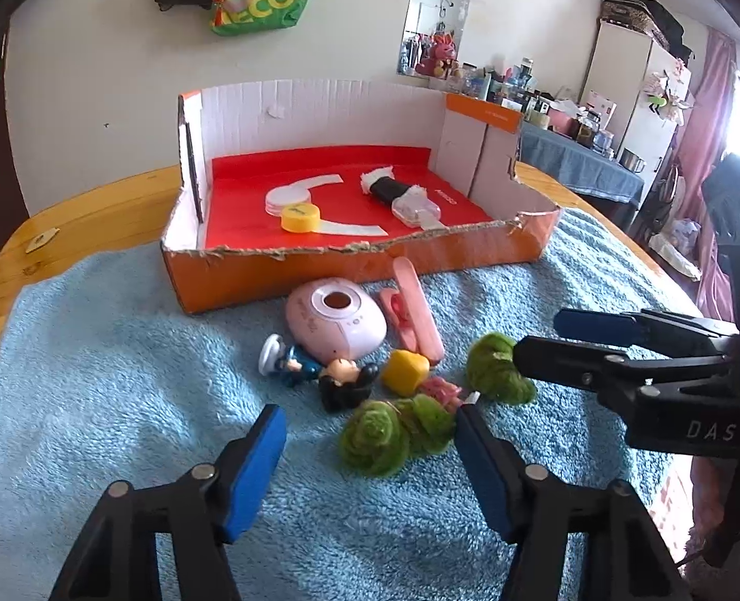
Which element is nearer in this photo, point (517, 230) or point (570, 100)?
point (517, 230)

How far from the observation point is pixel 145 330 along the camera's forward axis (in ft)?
0.496

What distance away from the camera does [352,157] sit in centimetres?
33.7

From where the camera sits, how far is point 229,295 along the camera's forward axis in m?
0.163

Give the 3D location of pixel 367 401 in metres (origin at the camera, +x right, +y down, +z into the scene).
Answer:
(-0.001, 0.042, 0.126)

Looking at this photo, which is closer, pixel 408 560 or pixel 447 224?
pixel 408 560

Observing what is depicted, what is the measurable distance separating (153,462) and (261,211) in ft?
0.683

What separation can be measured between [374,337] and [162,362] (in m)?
0.112

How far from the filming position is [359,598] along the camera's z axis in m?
0.075

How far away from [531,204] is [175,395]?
11.53 inches

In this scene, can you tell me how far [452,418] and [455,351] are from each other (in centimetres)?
6.0

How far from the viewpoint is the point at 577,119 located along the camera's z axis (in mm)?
1144

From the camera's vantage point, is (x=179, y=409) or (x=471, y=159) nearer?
(x=179, y=409)

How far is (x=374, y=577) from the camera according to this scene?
0.083 meters

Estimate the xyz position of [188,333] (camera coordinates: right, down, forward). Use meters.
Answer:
(-0.100, 0.017, 0.154)

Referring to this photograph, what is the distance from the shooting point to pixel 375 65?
1.082m

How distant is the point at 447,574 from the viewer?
0.084 metres
